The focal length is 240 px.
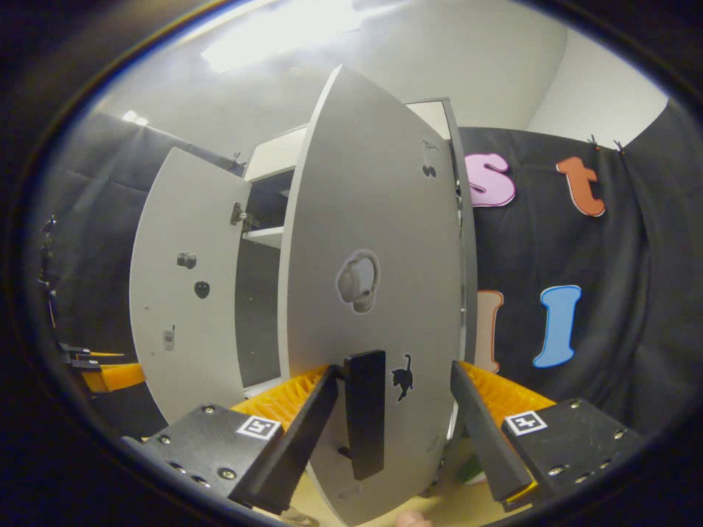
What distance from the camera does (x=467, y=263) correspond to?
0.299m

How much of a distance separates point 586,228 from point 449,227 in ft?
2.129

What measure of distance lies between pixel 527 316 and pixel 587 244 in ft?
1.166

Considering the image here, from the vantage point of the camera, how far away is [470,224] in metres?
0.308

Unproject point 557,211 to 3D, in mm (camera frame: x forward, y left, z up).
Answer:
(526, -652, 201)

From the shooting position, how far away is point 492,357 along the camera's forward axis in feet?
1.926

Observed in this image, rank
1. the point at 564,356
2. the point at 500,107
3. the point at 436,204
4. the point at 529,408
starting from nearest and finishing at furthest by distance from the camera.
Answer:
the point at 529,408, the point at 436,204, the point at 564,356, the point at 500,107

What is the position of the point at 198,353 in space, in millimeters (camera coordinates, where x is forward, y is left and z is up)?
(383, 327, -202)

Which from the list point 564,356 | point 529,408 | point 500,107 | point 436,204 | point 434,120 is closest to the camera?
point 529,408

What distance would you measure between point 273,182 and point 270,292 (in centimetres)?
33.8

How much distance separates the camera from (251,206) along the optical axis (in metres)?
0.564

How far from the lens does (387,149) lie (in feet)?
0.733

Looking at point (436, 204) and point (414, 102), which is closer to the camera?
point (436, 204)

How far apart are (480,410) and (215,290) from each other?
1.715 feet

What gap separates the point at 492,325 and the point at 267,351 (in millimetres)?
674

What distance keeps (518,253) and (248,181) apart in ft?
2.649

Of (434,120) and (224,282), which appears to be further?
(224,282)

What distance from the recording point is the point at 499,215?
61.6cm

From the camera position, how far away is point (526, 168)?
586mm

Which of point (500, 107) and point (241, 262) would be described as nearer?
point (241, 262)

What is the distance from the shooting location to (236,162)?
3.281 ft

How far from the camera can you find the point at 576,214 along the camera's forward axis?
0.492 m

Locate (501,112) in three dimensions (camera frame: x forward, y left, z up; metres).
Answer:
(1.300, -1.183, 1.497)
